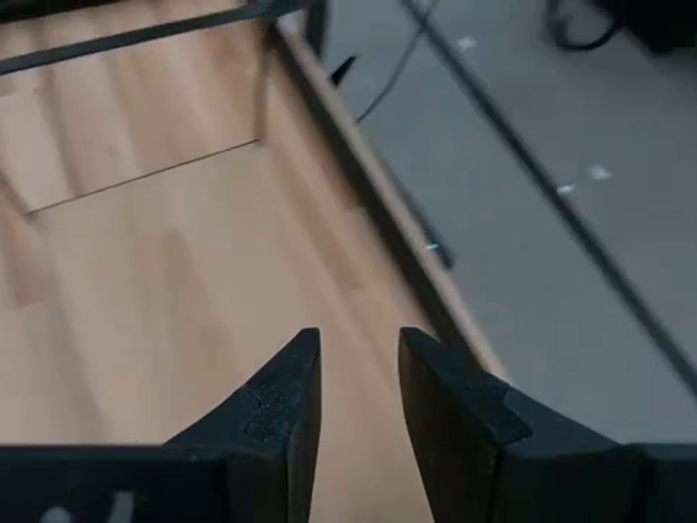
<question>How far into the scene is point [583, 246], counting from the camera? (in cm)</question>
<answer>roughly 155.0cm</answer>
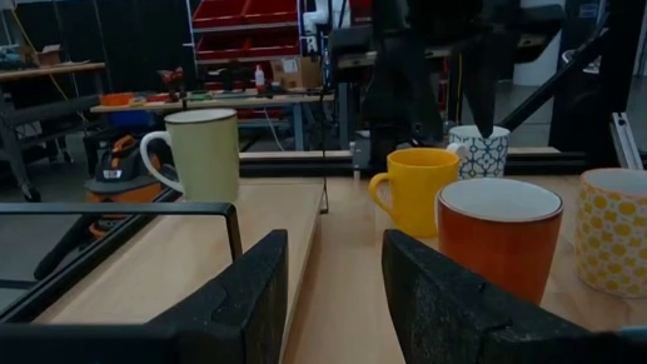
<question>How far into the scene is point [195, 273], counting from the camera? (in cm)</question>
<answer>roughly 38.0cm</answer>
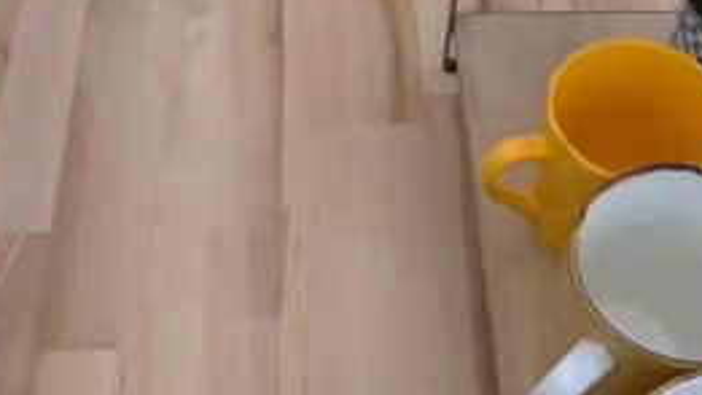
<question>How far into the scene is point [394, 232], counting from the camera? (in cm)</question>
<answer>roughly 54.0cm</answer>
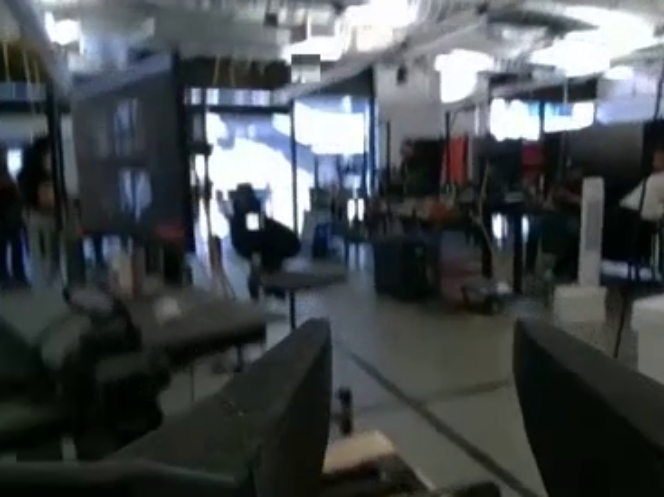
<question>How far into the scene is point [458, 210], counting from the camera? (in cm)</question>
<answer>roughly 531.7cm</answer>
